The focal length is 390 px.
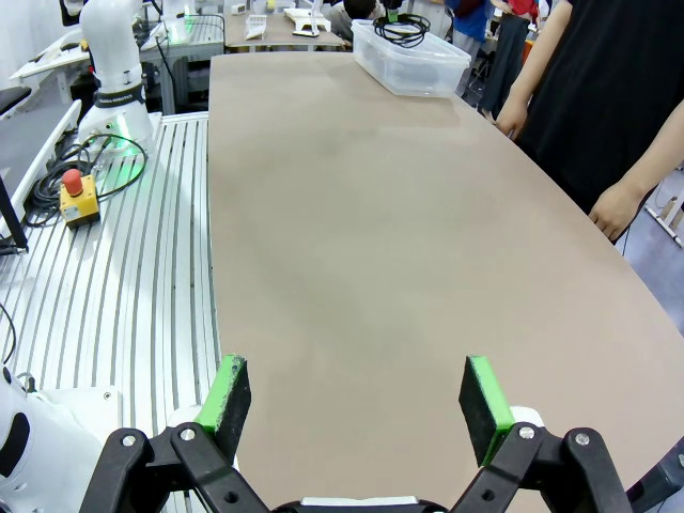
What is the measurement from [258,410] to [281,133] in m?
0.479

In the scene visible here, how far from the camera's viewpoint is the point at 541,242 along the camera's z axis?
1.649 feet

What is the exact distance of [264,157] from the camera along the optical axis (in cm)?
56.8

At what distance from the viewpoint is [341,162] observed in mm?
577

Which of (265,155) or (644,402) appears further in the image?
(265,155)

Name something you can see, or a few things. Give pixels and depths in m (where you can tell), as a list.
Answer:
- bin (412,66): 0.765 m
- cable (403,27)
- emergency button (75,192): 0.583 m

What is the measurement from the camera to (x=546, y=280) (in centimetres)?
44.8

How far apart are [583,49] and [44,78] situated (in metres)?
2.502

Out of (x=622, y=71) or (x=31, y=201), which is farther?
(x=31, y=201)

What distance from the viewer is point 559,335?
15.30 inches

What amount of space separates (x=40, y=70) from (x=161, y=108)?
30.58 inches

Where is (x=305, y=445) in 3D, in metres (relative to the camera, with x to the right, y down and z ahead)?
(-0.030, 0.144, 0.282)

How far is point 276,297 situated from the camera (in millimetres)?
383

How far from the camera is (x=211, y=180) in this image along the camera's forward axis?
0.512m

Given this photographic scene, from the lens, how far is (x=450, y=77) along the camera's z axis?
0.807m

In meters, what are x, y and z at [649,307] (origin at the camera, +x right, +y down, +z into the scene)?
(0.446, 0.065, 0.436)

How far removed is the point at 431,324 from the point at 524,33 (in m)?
3.253

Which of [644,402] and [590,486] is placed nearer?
[590,486]
